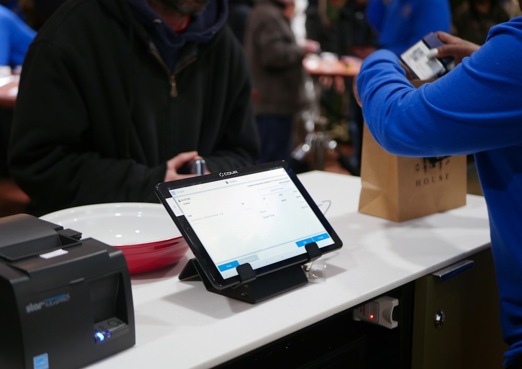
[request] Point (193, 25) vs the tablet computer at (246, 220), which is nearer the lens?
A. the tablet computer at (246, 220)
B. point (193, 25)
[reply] A.
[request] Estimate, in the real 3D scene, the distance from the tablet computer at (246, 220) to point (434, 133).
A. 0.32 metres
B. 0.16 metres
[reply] A.
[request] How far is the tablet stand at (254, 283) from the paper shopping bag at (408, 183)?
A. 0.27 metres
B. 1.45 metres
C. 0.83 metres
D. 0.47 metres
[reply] D.
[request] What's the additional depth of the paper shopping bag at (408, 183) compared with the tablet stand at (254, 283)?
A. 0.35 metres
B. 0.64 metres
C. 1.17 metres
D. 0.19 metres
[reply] A.
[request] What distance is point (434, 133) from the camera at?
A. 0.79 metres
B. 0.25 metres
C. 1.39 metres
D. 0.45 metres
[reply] C.
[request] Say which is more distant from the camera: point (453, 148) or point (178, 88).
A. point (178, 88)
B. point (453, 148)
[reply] A.
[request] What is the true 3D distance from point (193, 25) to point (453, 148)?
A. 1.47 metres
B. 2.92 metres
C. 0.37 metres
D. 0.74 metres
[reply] D.
